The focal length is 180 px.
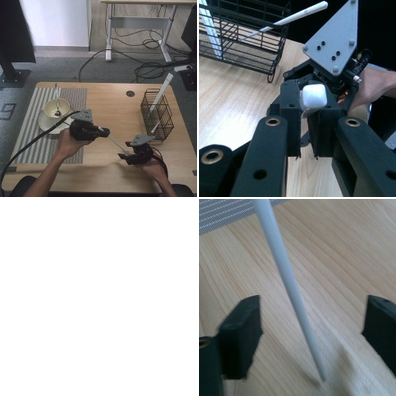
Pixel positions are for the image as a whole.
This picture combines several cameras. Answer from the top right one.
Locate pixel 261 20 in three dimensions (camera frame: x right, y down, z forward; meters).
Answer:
(-0.056, -0.121, 0.275)

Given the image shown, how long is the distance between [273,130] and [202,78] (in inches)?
12.82

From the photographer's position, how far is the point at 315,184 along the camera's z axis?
0.25 meters

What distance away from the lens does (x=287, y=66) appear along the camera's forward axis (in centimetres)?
42.6

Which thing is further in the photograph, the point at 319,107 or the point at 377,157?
the point at 319,107

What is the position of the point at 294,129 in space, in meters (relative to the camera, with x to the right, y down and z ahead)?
(-0.001, 0.015, 0.085)

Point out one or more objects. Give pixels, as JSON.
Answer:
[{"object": "basket", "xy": [228, 37]}]

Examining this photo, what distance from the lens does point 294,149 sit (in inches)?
3.41

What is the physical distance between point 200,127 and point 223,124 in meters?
0.03

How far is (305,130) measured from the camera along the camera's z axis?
31.3 cm

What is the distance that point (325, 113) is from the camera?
0.08 m

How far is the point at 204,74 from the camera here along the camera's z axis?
0.35m

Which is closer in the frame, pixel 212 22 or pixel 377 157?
pixel 377 157

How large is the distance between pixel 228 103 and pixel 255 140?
272 mm

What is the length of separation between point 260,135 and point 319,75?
0.19m

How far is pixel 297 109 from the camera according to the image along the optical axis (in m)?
0.08

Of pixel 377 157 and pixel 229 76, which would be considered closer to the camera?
pixel 377 157

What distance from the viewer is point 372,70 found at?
1.045ft
